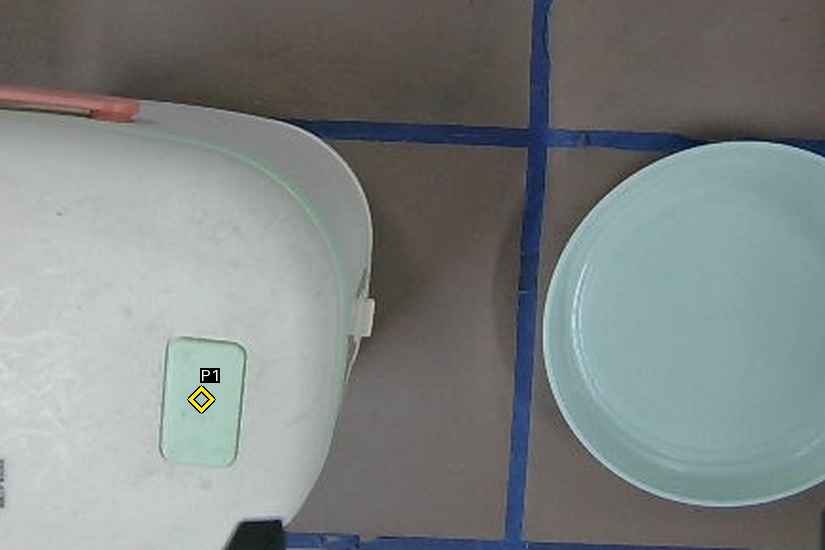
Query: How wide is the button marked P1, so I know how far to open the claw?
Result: I'd estimate 1.0 inches.
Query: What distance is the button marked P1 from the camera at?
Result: The button marked P1 sits about 11.8 inches away.
